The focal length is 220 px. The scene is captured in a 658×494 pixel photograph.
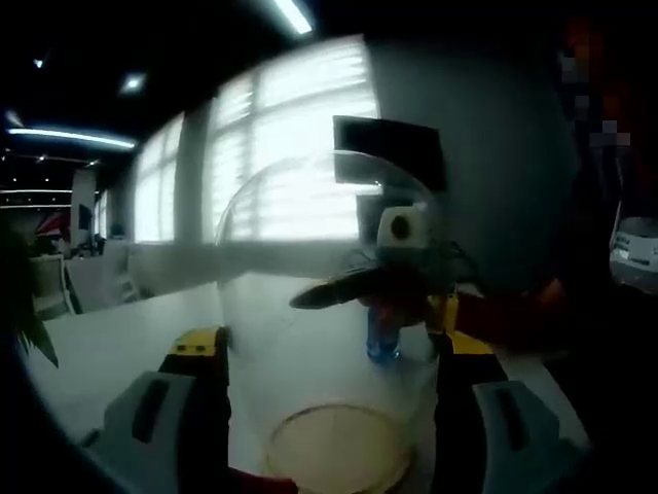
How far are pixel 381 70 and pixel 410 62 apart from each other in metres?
0.257

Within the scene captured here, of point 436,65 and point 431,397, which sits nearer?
point 431,397

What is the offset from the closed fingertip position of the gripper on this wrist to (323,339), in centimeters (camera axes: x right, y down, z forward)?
(-2.2, 18.2, 34.0)

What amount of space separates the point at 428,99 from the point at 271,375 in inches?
67.33

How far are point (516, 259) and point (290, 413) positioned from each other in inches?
58.27

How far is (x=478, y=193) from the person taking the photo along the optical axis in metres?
1.127

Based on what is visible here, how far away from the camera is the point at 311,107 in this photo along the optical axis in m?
1.546

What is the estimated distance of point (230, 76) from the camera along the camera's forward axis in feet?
6.046

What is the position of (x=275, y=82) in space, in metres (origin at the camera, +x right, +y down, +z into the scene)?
(-0.570, -1.501, 1.652)

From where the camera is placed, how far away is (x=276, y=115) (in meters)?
1.651

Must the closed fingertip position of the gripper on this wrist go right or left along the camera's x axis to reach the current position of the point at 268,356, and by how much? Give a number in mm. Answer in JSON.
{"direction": "left", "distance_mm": 129}

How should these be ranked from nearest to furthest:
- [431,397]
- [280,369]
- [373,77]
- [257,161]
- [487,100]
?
[431,397] < [280,369] < [487,100] < [373,77] < [257,161]

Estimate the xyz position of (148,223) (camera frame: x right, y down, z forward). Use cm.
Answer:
(-274.9, -21.3, 234.1)

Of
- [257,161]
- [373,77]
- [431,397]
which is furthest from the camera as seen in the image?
[257,161]

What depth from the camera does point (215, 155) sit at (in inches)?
73.89

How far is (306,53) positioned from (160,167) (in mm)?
2453

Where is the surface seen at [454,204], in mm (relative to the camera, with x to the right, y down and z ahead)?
(751, -211, 1188)

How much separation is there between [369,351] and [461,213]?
45.08 inches

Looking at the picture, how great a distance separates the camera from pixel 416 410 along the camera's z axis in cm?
21.3

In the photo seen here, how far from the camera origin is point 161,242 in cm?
220.0

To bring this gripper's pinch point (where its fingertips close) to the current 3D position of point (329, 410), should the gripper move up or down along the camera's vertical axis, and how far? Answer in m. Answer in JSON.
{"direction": "down", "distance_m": 0.181}

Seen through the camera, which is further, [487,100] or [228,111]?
[228,111]

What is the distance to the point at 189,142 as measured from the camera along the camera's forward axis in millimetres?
2029

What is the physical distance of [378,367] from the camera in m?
0.336

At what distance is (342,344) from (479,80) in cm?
187.9

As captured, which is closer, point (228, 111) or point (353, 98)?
point (353, 98)

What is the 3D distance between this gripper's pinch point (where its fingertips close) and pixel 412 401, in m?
0.246
